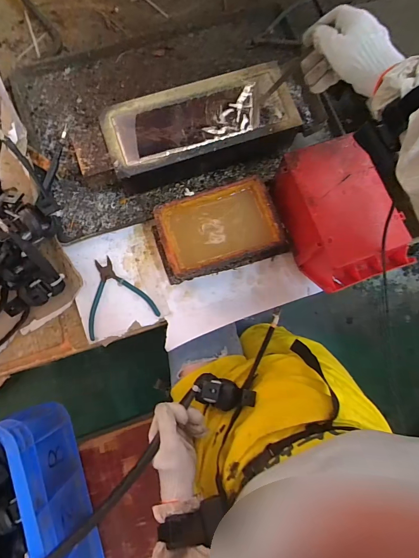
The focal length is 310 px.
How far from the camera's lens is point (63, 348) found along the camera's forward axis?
580 mm

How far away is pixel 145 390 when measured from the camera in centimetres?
133.5

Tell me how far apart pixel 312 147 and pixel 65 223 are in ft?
1.53

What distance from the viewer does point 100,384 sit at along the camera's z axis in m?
1.37

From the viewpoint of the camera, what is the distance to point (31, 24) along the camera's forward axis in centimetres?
68.8

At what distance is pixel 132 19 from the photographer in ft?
2.29

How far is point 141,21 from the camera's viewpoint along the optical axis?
0.70 meters

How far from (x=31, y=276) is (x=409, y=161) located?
0.60 metres

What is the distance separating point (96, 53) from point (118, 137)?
0.920 ft

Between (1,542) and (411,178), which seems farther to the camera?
(1,542)

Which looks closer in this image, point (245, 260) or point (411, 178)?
point (411, 178)

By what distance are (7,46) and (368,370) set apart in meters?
1.74

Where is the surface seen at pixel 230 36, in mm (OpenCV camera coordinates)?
(47, -535, 681)

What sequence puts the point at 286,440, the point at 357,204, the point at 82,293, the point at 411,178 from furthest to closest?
1. the point at 82,293
2. the point at 357,204
3. the point at 286,440
4. the point at 411,178

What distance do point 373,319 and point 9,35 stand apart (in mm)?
1634

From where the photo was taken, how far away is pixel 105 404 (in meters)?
1.37

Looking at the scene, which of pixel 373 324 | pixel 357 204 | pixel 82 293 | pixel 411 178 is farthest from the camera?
pixel 373 324

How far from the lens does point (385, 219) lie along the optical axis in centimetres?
45.3

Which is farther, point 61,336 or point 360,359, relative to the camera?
point 360,359

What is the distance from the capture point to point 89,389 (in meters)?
1.38

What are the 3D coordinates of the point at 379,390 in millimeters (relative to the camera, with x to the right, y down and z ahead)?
(799, 523, 1456)

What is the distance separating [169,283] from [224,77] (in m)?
0.39

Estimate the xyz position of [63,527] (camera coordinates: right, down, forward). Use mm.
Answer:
(-249, 423, 526)
